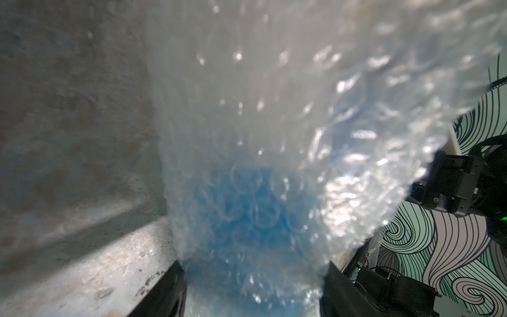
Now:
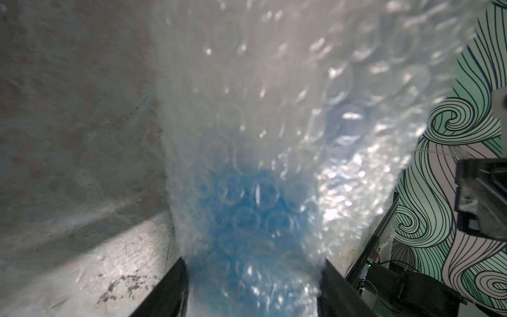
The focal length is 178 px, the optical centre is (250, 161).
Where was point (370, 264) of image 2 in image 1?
[360, 268]
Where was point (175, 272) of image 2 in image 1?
on the gripper
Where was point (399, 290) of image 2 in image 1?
[386, 292]
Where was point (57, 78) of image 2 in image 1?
[121, 92]
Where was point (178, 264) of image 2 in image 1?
on the gripper
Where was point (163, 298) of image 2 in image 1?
on the gripper
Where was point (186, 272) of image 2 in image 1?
on the gripper
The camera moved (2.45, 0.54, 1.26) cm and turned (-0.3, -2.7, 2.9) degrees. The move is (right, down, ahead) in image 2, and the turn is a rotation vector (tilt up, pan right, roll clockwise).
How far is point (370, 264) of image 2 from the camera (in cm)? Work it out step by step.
Match in image 1: (360, 268)
Lens distortion: small, but non-square pixels can throw off triangulation
Estimated depth ~ 42.0 cm
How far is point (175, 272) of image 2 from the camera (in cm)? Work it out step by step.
Match in image 1: it moves with the camera, so can't triangulate
Estimated depth ~ 8.0 cm
